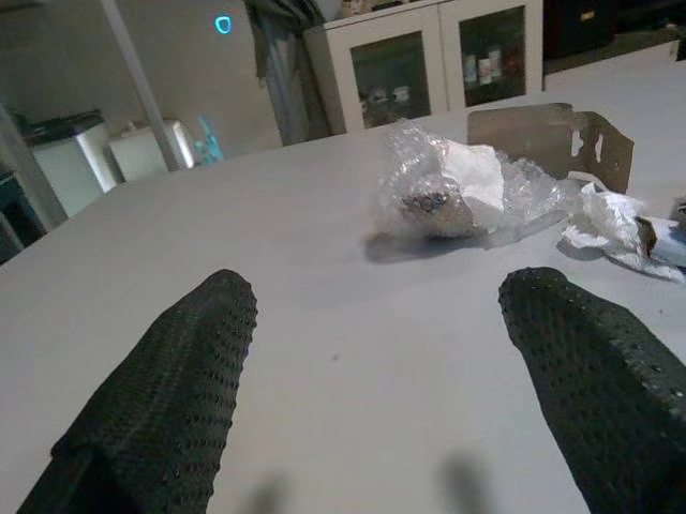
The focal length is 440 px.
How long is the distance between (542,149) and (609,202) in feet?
0.348

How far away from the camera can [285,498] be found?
16.6 cm

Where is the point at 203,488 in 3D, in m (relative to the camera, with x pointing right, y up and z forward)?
(-0.024, -0.038, 0.071)

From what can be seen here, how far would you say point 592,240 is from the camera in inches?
9.96

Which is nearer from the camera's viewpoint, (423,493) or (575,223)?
(423,493)

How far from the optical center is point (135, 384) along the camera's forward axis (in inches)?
2.45

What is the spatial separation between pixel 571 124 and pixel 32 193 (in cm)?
150.2

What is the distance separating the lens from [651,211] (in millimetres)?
260

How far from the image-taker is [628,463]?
6.2 centimetres

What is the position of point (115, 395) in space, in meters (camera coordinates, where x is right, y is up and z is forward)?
(-0.033, -0.020, 0.061)

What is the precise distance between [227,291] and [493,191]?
9.06 inches

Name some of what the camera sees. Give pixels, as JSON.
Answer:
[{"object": "crumpled clear plastic bag", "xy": [455, 193]}]

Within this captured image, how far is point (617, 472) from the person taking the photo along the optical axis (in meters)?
0.064

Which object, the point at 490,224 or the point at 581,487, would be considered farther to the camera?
the point at 490,224

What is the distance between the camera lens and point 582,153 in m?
0.343

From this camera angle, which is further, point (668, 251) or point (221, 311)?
point (668, 251)

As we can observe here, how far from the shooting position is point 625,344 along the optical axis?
0.065 metres
